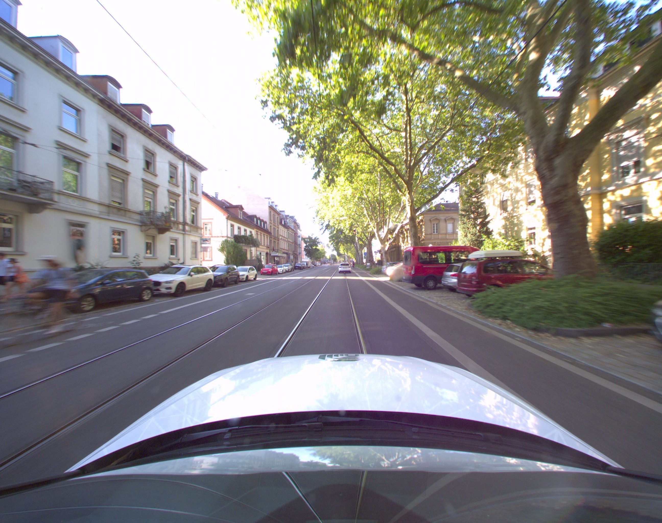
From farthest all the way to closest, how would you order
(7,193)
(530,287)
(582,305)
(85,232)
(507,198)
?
(507,198) → (85,232) → (7,193) → (530,287) → (582,305)

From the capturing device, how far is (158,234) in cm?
2109

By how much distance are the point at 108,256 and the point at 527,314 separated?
22256mm

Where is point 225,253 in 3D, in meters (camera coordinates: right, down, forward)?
(-15.08, -0.84, 33.93)

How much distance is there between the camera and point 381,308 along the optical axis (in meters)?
8.24

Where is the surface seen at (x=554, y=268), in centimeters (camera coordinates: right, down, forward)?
(631, 24, 715)

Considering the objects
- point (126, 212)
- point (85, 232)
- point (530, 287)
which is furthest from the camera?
point (126, 212)

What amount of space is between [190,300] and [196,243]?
17942 mm

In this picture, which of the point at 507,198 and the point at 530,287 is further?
the point at 507,198

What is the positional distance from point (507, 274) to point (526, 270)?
73cm

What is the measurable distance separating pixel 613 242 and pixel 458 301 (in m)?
8.86

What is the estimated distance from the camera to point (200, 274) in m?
15.2

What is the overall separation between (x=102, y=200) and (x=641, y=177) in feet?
105

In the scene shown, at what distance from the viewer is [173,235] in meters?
23.0

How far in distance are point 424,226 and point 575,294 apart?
42826 millimetres

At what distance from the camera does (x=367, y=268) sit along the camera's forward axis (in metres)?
45.0

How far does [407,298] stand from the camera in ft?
35.8

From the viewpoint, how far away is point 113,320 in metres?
7.37

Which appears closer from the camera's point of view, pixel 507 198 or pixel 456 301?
pixel 456 301

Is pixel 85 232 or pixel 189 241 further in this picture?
pixel 189 241

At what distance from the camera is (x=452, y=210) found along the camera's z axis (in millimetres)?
45448

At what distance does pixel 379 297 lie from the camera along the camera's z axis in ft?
35.5

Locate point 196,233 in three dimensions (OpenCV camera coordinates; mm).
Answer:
(-14856, -2822, 26420)
